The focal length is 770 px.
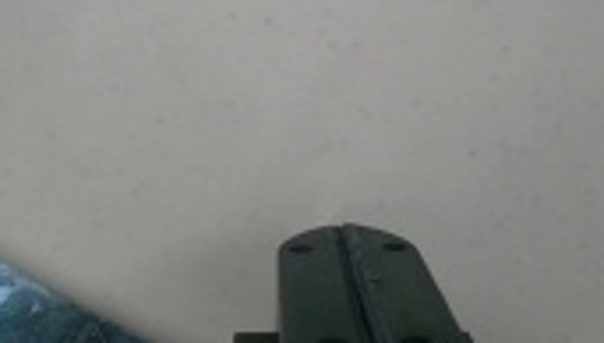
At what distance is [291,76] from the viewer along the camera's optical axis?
0.390 feet

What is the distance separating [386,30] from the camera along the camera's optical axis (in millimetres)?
122

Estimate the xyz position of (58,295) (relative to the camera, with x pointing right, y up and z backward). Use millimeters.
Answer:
(-36, -18, -110)

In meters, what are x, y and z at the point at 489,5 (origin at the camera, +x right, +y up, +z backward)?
(0.030, 0.026, -0.125)

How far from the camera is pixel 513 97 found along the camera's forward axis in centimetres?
12.4

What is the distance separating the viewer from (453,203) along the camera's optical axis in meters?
0.121

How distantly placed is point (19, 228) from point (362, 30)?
0.060m

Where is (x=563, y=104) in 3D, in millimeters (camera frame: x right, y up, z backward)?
(42, 11, -125)

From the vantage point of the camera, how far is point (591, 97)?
12.6cm

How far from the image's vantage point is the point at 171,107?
11.5 centimetres

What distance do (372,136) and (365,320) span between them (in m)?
0.046

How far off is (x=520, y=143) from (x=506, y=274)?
0.021 meters

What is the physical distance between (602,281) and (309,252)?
55 millimetres

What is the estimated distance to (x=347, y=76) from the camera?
4.74 inches

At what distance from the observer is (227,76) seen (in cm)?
11.7

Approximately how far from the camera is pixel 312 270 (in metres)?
0.089

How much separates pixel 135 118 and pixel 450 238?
0.170 feet

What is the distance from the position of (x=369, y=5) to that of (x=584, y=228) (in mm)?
49
